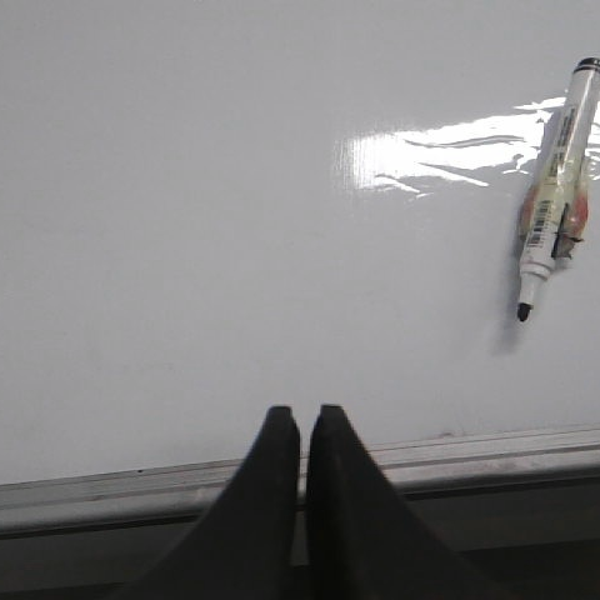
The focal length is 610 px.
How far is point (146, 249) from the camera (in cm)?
32.0
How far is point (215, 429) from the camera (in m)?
0.29
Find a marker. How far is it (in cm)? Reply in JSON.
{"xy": [555, 206], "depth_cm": 28.3}
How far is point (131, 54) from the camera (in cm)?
35.7
